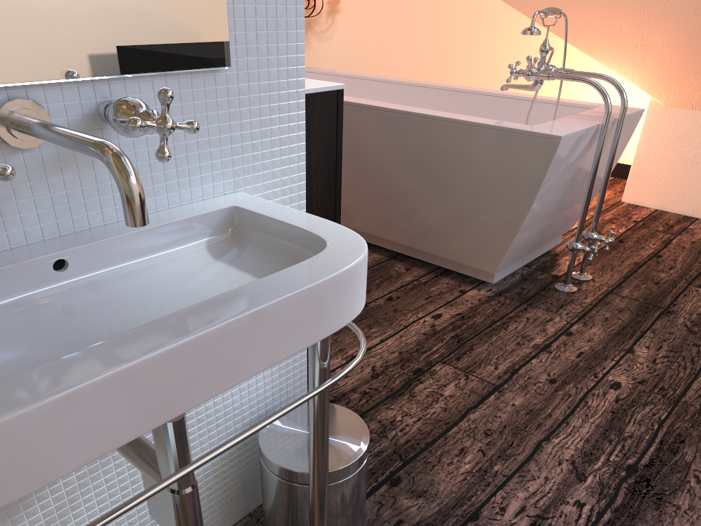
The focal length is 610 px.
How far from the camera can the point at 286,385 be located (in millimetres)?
1294

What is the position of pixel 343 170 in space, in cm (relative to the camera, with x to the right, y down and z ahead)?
(-3, -51, 263)

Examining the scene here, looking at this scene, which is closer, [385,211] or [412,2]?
[385,211]

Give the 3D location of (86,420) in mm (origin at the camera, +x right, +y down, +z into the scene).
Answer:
(-224, 113, 514)

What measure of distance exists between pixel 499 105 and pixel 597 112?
0.54 m

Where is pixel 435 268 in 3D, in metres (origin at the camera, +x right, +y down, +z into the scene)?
(0.37, -0.08, 2.61)

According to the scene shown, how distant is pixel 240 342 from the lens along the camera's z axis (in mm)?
622

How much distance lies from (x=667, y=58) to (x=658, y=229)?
0.84 m

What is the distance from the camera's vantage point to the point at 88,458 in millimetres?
533

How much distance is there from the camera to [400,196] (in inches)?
97.7

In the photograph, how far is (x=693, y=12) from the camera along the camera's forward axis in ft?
8.92

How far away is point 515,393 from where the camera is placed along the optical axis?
1.80 metres

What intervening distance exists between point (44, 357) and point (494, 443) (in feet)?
4.06

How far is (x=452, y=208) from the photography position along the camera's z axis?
91.9 inches

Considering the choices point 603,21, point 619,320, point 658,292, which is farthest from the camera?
point 603,21

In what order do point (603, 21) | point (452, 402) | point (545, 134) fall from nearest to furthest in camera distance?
point (452, 402) → point (545, 134) → point (603, 21)

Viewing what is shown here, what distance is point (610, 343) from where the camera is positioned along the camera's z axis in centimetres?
208

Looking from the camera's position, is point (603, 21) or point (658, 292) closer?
point (658, 292)

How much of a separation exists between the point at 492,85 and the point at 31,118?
13.7 feet

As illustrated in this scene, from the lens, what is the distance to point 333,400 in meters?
1.75

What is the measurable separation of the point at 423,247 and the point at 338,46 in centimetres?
333

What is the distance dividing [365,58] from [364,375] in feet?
12.8

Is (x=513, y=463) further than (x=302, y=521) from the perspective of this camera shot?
Yes
